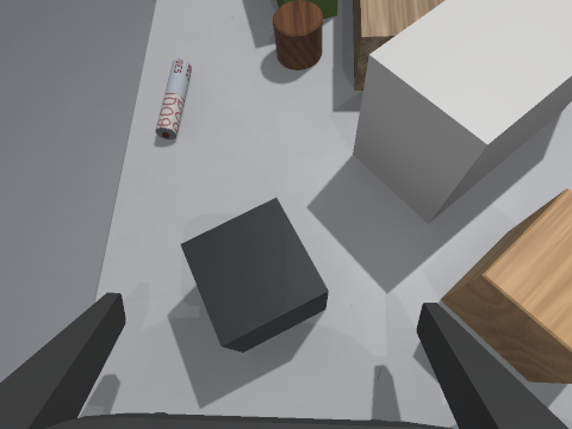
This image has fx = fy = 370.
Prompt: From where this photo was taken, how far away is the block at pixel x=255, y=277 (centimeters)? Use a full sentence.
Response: Seen from the camera, the block at pixel x=255, y=277 lies at a depth of 11.8 cm.

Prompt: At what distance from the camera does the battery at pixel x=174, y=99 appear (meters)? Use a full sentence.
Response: The z-distance from the camera to the battery at pixel x=174, y=99 is 0.184 m.

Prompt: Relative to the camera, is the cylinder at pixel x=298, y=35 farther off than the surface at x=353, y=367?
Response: yes

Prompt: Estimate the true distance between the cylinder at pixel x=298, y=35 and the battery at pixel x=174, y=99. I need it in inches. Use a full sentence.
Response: A straight line from the cylinder at pixel x=298, y=35 to the battery at pixel x=174, y=99 would be 2.7 in long.

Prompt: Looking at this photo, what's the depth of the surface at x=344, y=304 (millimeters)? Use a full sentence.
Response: Seen from the camera, the surface at x=344, y=304 lies at a depth of 148 mm.

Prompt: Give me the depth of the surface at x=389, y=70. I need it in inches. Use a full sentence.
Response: Relative to the camera, the surface at x=389, y=70 sits at a depth of 4.6 in.

